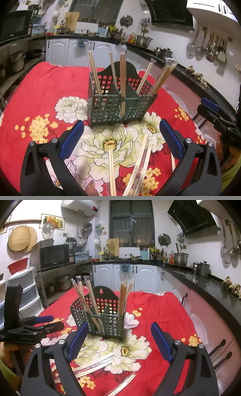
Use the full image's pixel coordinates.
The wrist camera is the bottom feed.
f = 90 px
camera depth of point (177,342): 7 cm
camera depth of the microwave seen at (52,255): 76 cm
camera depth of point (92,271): 175 cm
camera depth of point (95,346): 26 cm
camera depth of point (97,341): 28 cm
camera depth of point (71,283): 127 cm
